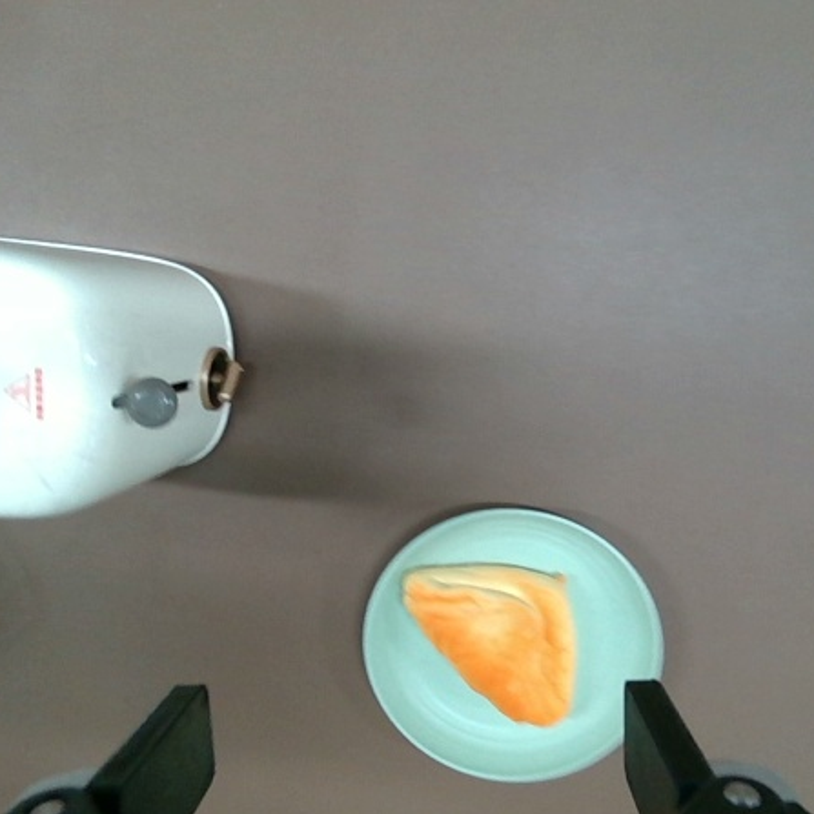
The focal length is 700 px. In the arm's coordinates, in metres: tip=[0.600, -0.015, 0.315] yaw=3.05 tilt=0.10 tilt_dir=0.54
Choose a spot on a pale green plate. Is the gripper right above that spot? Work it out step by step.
Pale green plate: pixel (450, 720)
Going straight down, the gripper lands at: (493, 430)
Offset right in the picture ≈ -0.033 m
Offset up in the picture ≈ -0.208 m
Picture right, in the arm's axes = (cos(yaw), sin(yaw)) = (cos(3.05), sin(3.05)) = (-0.996, 0.091)
Picture up, in the arm's axes = (-sin(yaw), cos(yaw)) = (-0.091, -0.996)
Move = offset right × picture right + offset up × picture up = -0.033 × (-0.996, 0.091) + (-0.208) × (-0.091, -0.996) = (0.052, 0.204) m
Goal = tip + move = (0.600, -0.015) + (0.052, 0.204) = (0.652, 0.189) m
Length of the move = √(0.052² + 0.204²) = 0.211 m
Lined up (within 0.02 m)? 0.211 ≥ 0.02, so no
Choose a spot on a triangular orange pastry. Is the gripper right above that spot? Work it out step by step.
Triangular orange pastry: pixel (499, 620)
Going straight down, the gripper lands at: (493, 430)
Offset right in the picture ≈ 0.004 m
Offset up in the picture ≈ -0.116 m
Picture right, in the arm's axes = (cos(yaw), sin(yaw)) = (cos(3.05), sin(3.05)) = (-0.996, 0.091)
Picture up, in the arm's axes = (-sin(yaw), cos(yaw)) = (-0.091, -0.996)
Move = offset right × picture right + offset up × picture up = 0.004 × (-0.996, 0.091) + (-0.116) × (-0.091, -0.996) = (0.007, 0.116) m
Goal = tip + move = (0.600, -0.015) + (0.007, 0.116) = (0.607, 0.101) m
Length of the move = √(0.007² + 0.116²) = 0.116 m
Lined up (within 0.02 m)? 0.116 ≥ 0.02, so no
